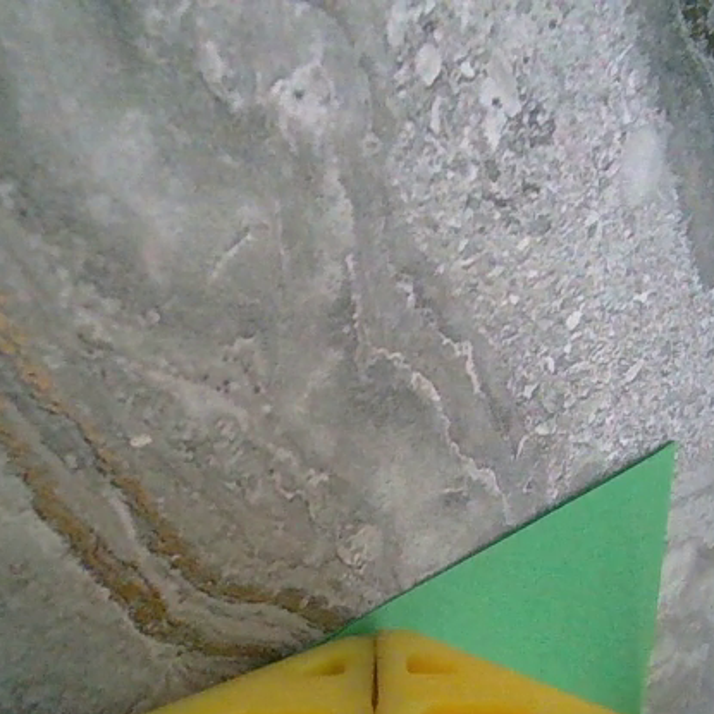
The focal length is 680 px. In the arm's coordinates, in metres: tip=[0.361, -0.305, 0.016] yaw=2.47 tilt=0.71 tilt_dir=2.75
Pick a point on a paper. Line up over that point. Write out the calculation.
Paper: at (554, 603)
Where the gripper would land: (364, 664)
Gap right in the picture ≈ 0.045 m
Gap up in the picture ≈ -0.008 m (as if seen from straight overhead; perspective puts the point's pixel above the landing spot)
Picture right, in the arm's axes = (cos(yaw), sin(yaw)) = (cos(2.47), sin(2.47)) = (-0.783, 0.622)
Picture up, in the arm's axes = (-sin(yaw), cos(yaw)) = (-0.622, -0.783)
Move = gap right × picture right + gap up × picture up = 0.045 × (-0.783, 0.622) + (-0.008) × (-0.622, -0.783) = (-0.030, 0.034) m
Goal = tip + move = (0.361, -0.305) + (-0.030, 0.034) = (0.331, -0.271) m
Distance to move = √((-0.030)² + 0.034²) = 0.045 m
Already lined up (within 0.02 m)? 0.045 ≥ 0.02, so no
